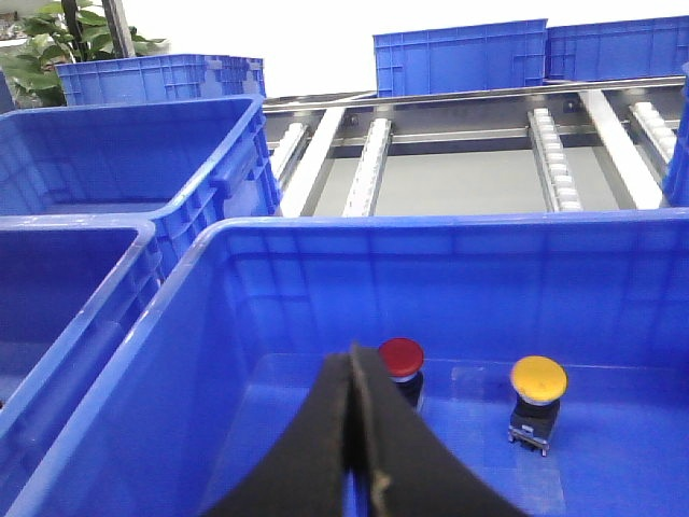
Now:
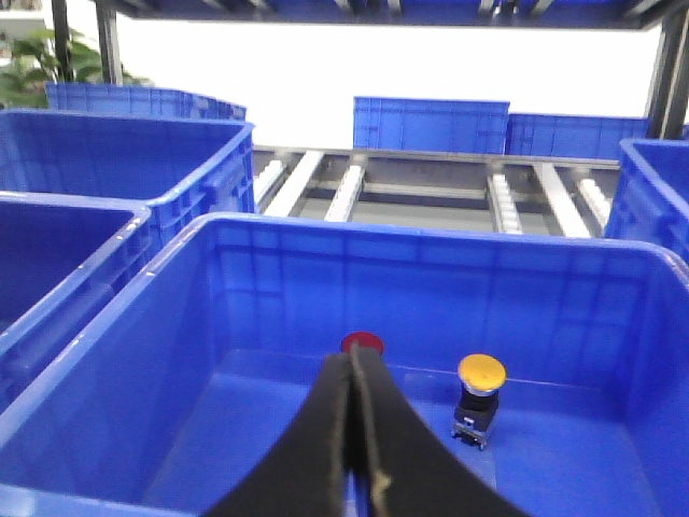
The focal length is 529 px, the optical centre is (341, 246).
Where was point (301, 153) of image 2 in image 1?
[322, 111]
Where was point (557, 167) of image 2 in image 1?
[606, 91]
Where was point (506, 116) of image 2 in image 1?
[544, 34]
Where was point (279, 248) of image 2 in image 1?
[298, 251]
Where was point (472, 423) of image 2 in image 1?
[531, 431]
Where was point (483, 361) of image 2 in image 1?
[540, 365]
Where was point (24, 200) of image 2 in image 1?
[27, 226]
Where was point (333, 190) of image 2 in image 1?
[359, 147]
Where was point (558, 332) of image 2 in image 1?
[624, 314]
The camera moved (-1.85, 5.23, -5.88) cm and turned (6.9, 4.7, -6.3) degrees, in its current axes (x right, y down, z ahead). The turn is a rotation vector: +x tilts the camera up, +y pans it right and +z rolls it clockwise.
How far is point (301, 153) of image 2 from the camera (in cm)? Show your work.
In image 1: (322, 111)
Lens distortion: small
With the camera's turn undone = (322, 111) rotated by (-6.9, -4.7, 6.3) degrees = (291, 173)
Disparity in y = 173 - 153 = 20 px
Pixels from centre = 173 - 246 = -73 px
Depth = (focal length · move down - pixels from centre · move ahead) / disparity = (529 · 5.23 - (-73) · (-5.88)) / 20 = (2766.67 - 429.24) / 20 = 2337.43 / 20 = 116.9 cm
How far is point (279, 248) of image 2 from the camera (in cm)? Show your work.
In image 1: (298, 251)
Lens distortion: small
With the camera's turn undone = (298, 251) rotated by (-6.9, -4.7, 6.3) degrees = (250, 308)
Disparity in y = 308 - 248 = 60 px
Pixels from centre = 308 - 246 = 62 px
Depth = (focal length · move down - pixels from centre · move ahead) / disparity = (529 · 5.23 - 62 · (-5.88)) / 60 = (2766.67 - (-364.56)) / 60 = 3131.23 / 60 = 52.2 cm
